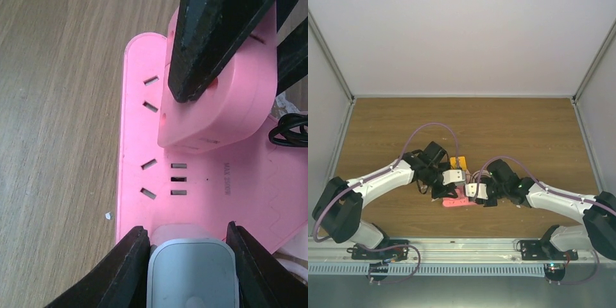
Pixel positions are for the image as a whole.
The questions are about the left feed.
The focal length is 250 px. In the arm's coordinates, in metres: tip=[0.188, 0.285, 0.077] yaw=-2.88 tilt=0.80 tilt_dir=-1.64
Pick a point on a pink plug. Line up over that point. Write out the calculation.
Pink plug: at (228, 109)
Going straight down, the gripper lands at: (189, 241)
Offset right in the picture ≈ -0.001 m
Offset up in the picture ≈ 0.036 m
Picture right, in the arm's axes = (cos(yaw), sin(yaw)) = (cos(-2.88), sin(-2.88)) = (-0.966, -0.259)
Picture up, in the arm's axes = (-sin(yaw), cos(yaw)) = (0.259, -0.966)
Move = offset right × picture right + offset up × picture up = -0.001 × (-0.966, -0.259) + 0.036 × (0.259, -0.966) = (0.010, -0.035) m
Target = tip + move = (0.188, 0.285) + (0.010, -0.035) = (0.198, 0.250) m
Length of the move = √(0.010² + (-0.035)²) = 0.036 m
Already lined up (within 0.02 m)? 0.036 ≥ 0.02, so no
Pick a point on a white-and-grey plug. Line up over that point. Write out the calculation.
White-and-grey plug: at (190, 276)
Going straight down, the gripper lands at: (189, 241)
Offset right in the picture ≈ -0.006 m
Offset up in the picture ≈ -0.009 m
Picture right, in the arm's axes = (cos(yaw), sin(yaw)) = (cos(-2.88), sin(-2.88)) = (-0.966, -0.259)
Picture up, in the arm's axes = (-sin(yaw), cos(yaw)) = (0.259, -0.966)
Move = offset right × picture right + offset up × picture up = -0.006 × (-0.966, -0.259) + (-0.009) × (0.259, -0.966) = (0.003, 0.010) m
Target = tip + move = (0.188, 0.285) + (0.003, 0.010) = (0.191, 0.295) m
Length of the move = √(0.003² + 0.010²) = 0.010 m
Already lined up (within 0.02 m)? 0.010 < 0.02, so yes
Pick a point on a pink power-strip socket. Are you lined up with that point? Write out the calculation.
Pink power-strip socket: at (251, 186)
Going straight down, the gripper lands at: (189, 241)
Offset right in the picture ≈ 0.037 m
Offset up in the picture ≈ 0.024 m
Picture right, in the arm's axes = (cos(yaw), sin(yaw)) = (cos(-2.88), sin(-2.88)) = (-0.966, -0.259)
Picture up, in the arm's axes = (-sin(yaw), cos(yaw)) = (0.259, -0.966)
Move = offset right × picture right + offset up × picture up = 0.037 × (-0.966, -0.259) + 0.024 × (0.259, -0.966) = (-0.030, -0.033) m
Target = tip + move = (0.188, 0.285) + (-0.030, -0.033) = (0.158, 0.252) m
Length of the move = √((-0.030)² + (-0.033)²) = 0.045 m
Lined up (within 0.02 m)? 0.045 ≥ 0.02, so no
